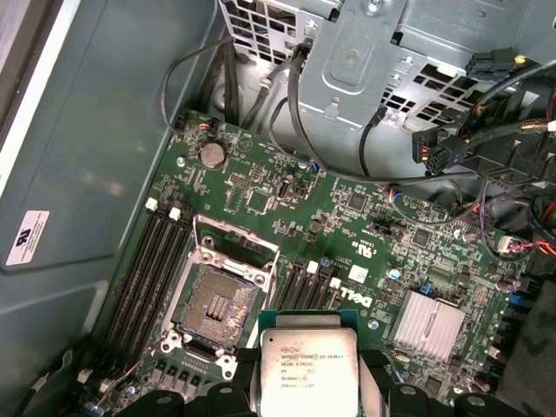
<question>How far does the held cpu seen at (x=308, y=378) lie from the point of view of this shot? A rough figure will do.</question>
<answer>About 6 in</answer>
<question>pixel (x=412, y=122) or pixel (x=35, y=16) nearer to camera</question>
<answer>Pixel (x=35, y=16)</answer>
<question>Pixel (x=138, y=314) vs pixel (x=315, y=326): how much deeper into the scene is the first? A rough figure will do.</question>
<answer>About 5 in</answer>
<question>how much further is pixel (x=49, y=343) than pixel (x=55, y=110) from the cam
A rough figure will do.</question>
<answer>About 3 in</answer>
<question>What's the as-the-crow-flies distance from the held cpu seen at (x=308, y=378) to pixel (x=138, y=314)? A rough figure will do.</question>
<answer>About 8 in</answer>
